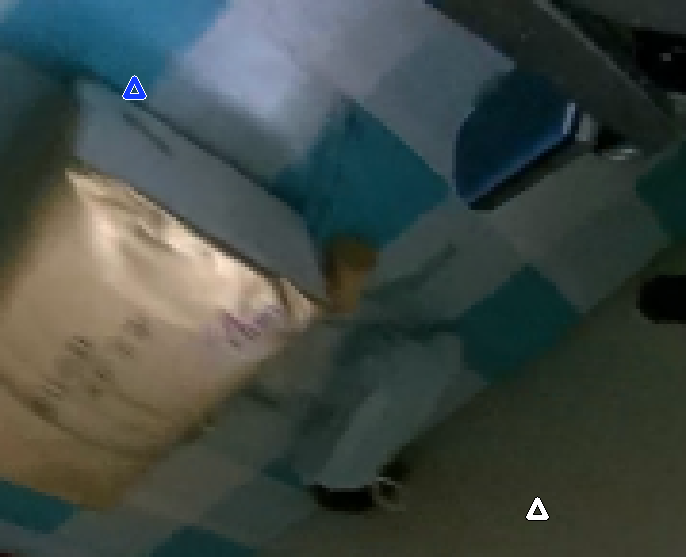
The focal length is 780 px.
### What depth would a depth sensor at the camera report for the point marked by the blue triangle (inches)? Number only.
9.4

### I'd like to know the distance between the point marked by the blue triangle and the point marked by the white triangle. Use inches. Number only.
9.4

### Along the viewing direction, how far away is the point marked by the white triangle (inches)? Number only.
12.8

